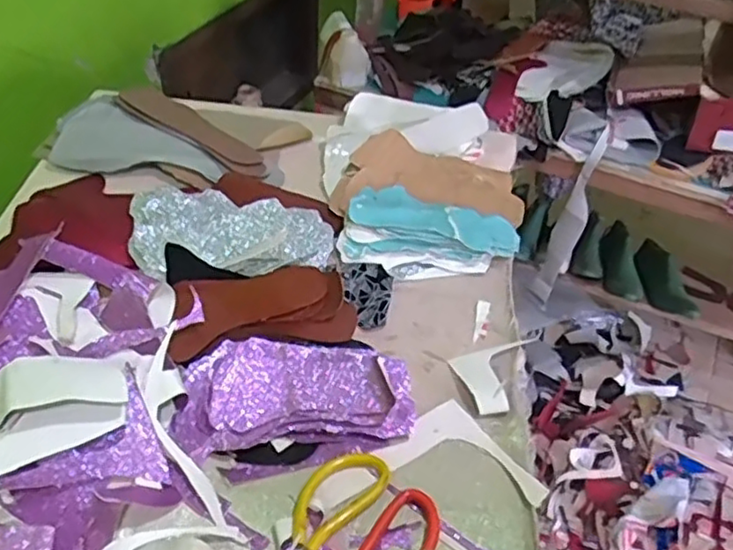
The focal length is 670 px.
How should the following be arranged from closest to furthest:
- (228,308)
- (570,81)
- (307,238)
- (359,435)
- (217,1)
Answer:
(359,435)
(228,308)
(307,238)
(570,81)
(217,1)

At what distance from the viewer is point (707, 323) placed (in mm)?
1481

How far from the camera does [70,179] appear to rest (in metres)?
0.853

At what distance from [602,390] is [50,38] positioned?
1.458 m

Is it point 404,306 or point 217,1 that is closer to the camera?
point 404,306

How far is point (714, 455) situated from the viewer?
147.6cm

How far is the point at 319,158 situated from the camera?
3.014ft

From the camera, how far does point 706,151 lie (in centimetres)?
119.6

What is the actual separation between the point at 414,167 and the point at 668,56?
72.9 cm

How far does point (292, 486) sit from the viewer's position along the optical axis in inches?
22.72

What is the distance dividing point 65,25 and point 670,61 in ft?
4.075

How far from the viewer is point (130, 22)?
150.5 centimetres

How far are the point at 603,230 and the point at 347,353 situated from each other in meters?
1.092

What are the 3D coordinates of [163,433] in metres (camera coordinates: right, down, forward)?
(-0.174, 0.135, 0.567)

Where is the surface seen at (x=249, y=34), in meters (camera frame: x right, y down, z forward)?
(-0.330, -0.678, 1.877)

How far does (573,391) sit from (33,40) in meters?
1.430

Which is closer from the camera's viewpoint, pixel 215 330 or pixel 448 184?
pixel 215 330

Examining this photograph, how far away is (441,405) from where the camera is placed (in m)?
0.636

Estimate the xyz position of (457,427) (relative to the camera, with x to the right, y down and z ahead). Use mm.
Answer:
(85, 143, 626)

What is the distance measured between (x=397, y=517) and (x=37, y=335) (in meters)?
0.369

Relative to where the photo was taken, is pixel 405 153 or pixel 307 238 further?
pixel 405 153

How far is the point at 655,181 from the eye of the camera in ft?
3.815

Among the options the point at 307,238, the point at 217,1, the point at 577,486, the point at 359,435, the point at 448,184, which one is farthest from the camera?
the point at 217,1
